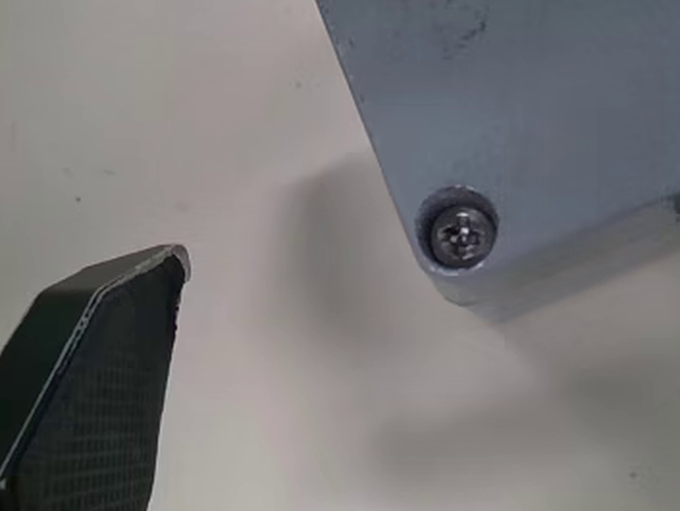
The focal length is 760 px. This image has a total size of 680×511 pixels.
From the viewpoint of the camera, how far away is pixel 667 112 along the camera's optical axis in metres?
0.070

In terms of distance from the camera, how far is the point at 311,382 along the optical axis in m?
0.128

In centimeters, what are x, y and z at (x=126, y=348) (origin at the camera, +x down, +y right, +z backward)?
(1.0, -2.2, -8.1)

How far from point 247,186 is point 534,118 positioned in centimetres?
7.3

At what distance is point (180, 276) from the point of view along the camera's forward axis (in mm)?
104

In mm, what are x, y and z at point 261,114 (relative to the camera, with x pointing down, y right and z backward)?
(-26, -15, -140)

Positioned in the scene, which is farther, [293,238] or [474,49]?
[293,238]

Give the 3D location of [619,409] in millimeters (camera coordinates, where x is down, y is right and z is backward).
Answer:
(23, 41, -111)

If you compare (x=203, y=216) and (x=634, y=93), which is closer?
(x=634, y=93)

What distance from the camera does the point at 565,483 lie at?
0.113 metres

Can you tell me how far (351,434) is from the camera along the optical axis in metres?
0.125

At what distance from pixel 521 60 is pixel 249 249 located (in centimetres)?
7.2

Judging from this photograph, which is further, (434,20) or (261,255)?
(261,255)

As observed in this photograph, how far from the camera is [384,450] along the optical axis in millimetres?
123

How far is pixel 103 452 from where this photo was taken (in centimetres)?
7.5

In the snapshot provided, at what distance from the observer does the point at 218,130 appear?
0.142 meters

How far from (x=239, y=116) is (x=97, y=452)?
0.081m

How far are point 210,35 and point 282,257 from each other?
4.7 centimetres

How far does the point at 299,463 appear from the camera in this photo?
126 mm
